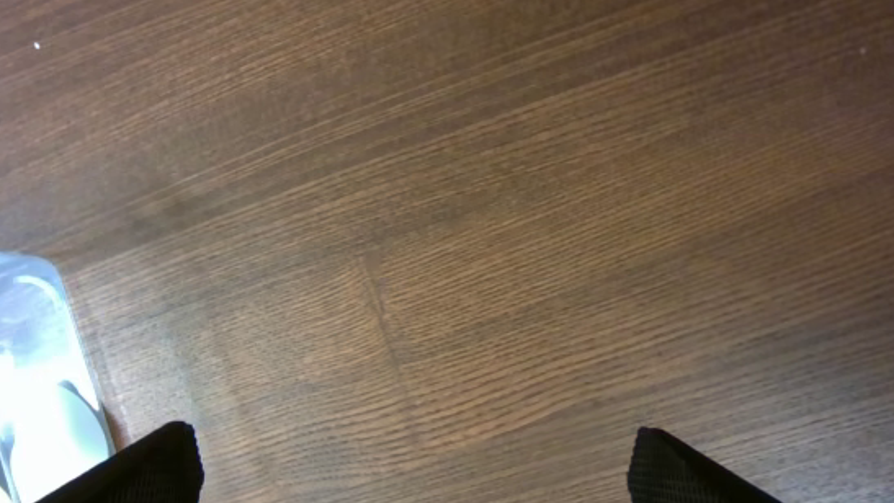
Depth-wise, along the approach, the container @ <2, 431> lies in front of the fingers by five inches.
The left-right offset of the container @ <2, 431> with respect to the end effector is nine inches to the left.
